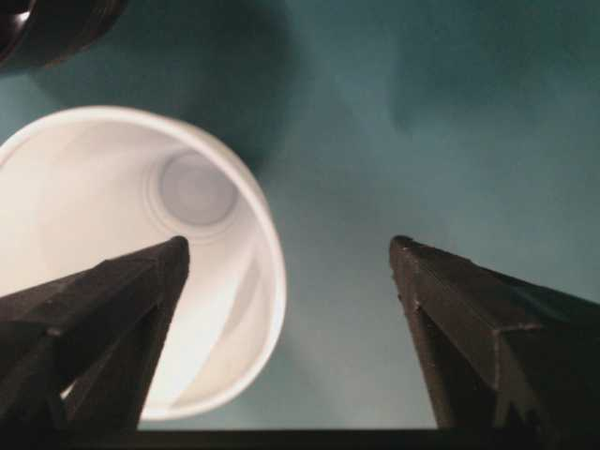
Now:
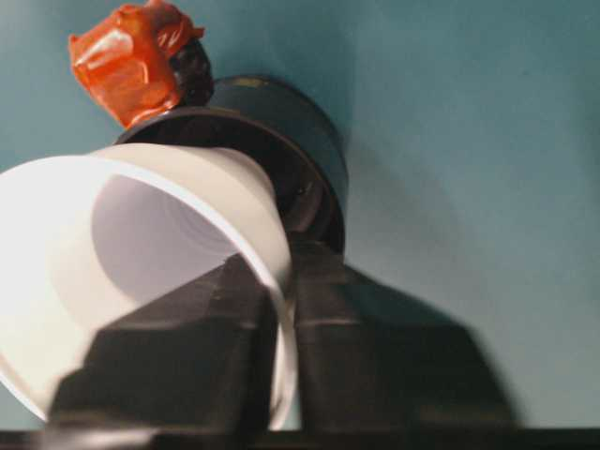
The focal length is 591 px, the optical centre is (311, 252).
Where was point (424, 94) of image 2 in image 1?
out of view
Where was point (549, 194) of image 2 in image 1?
out of view
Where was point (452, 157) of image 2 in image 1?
out of view
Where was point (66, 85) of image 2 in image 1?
out of view
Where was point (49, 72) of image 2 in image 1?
out of view
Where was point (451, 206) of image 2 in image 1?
out of view
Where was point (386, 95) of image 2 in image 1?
out of view
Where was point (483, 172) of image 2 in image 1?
out of view
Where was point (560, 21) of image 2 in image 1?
out of view
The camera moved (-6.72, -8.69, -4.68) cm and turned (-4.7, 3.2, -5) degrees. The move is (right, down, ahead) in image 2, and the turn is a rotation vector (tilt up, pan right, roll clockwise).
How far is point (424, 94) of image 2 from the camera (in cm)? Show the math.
Same point in image 1: out of view, so can't triangulate
Depth by eye ~ 20.1 cm
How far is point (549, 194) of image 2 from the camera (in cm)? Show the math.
Same point in image 1: out of view, so can't triangulate
Depth by eye ~ 21.5 cm
